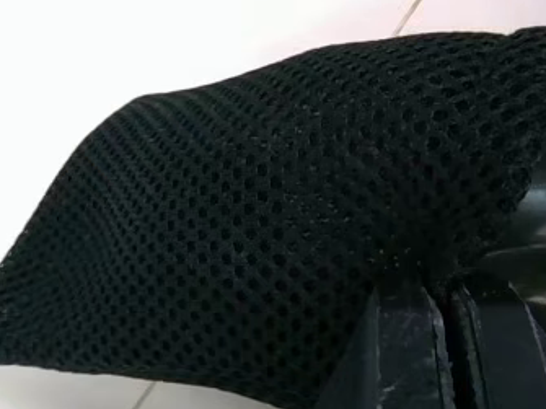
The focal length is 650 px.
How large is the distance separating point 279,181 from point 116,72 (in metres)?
0.15

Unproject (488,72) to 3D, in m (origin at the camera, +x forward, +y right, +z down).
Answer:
(0.104, 0.035, -0.022)

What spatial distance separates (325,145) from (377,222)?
0.02 meters

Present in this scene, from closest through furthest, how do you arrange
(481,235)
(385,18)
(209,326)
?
(481,235), (209,326), (385,18)

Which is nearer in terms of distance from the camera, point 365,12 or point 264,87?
point 264,87

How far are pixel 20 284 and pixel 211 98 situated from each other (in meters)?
0.07

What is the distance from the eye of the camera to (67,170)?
17.5cm

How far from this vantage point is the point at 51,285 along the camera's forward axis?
0.535 ft

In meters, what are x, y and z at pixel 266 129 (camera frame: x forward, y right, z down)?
(0.128, -0.001, -0.014)

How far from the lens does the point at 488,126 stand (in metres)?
0.10

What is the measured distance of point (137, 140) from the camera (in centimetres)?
15.9

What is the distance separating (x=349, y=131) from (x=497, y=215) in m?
0.03

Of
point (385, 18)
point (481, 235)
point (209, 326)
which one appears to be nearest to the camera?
point (481, 235)

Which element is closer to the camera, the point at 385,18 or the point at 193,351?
the point at 193,351

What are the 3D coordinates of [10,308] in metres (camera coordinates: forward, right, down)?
(0.170, -0.064, 0.026)

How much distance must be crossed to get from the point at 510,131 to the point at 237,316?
0.06 m

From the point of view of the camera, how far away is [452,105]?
10.1 cm

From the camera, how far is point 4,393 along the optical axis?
0.18 meters

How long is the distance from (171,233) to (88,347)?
0.04 m

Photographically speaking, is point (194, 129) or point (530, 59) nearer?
point (530, 59)

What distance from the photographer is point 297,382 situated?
11.1cm

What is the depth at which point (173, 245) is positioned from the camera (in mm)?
134

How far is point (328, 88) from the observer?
123 millimetres
